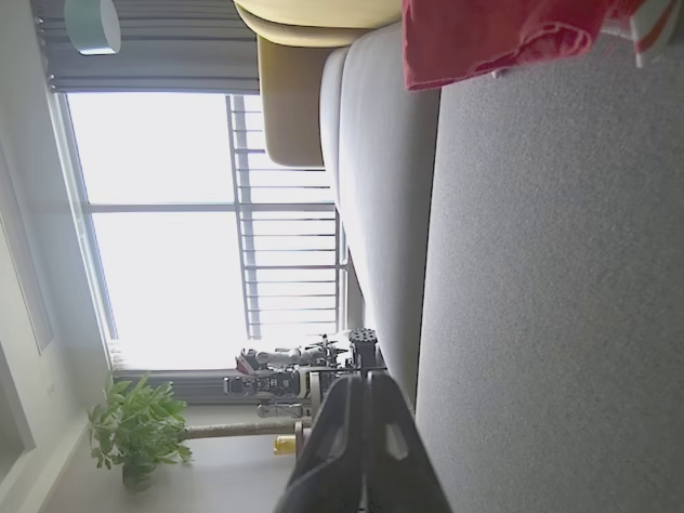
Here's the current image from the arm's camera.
please estimate depth for the surface at (x=300, y=392)
[a] 3.07 metres
[b] 4.80 metres
[c] 7.50 metres
a
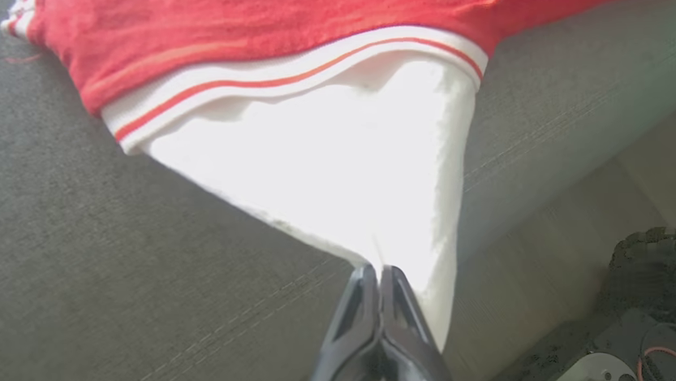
please estimate depth for the surface at (x=217, y=298)
[a] 0.08 metres
[b] 0.17 metres
b
